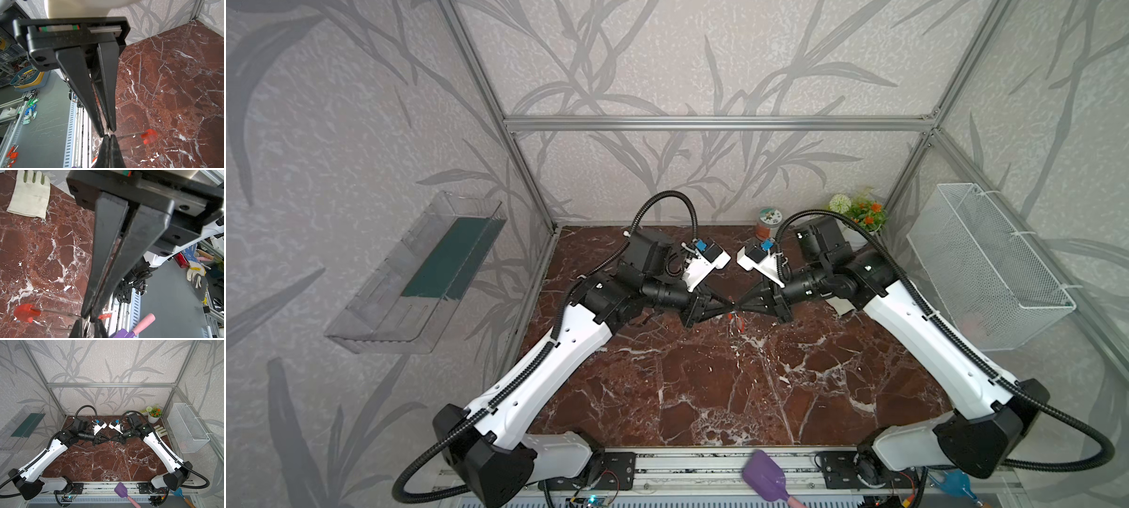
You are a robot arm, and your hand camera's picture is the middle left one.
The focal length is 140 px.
Between the glove @ (29, 195) and the surface at (77, 336), which is at greater depth?
the glove @ (29, 195)
Between the surface at (186, 257) and the surface at (142, 229), which is at greater depth?
the surface at (186, 257)
Between the surface at (144, 234) and the surface at (68, 279), which is at greater depth?
the surface at (68, 279)
What's the depth to the surface at (143, 286)?
599 mm
Please tell me the depth of the surface at (34, 181) as seen from the camera.
529 mm
What's the as-the-crow-flies distance from the surface at (68, 279) to the surface at (77, 336)?
385 mm
distance the surface at (34, 181) and the glove @ (29, 195)
82 mm
